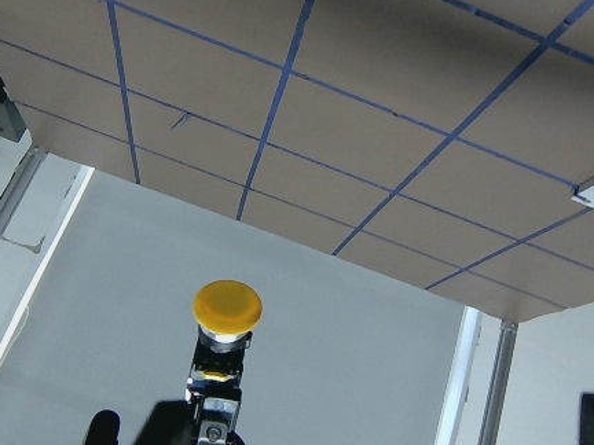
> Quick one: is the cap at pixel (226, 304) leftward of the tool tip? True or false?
True.
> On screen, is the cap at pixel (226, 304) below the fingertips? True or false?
False.
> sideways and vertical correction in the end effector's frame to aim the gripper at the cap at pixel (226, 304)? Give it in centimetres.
Left 8 centimetres and down 5 centimetres.
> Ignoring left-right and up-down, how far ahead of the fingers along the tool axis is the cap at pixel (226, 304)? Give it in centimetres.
Approximately 25 centimetres.
